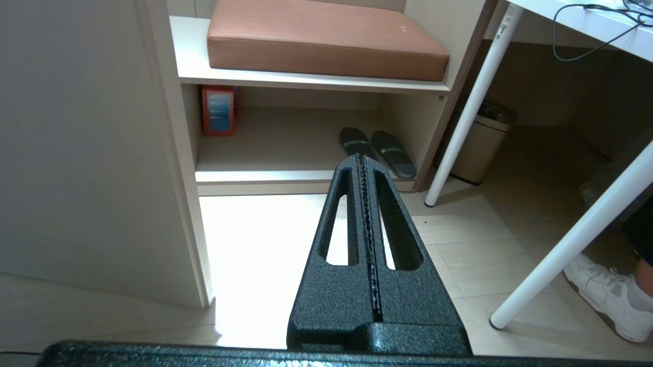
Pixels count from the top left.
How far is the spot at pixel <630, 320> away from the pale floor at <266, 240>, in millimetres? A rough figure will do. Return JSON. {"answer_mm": 1039}
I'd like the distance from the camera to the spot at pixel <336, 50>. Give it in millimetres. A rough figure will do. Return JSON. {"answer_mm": 919}
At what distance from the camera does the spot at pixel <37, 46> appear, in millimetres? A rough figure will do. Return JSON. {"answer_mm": 427}
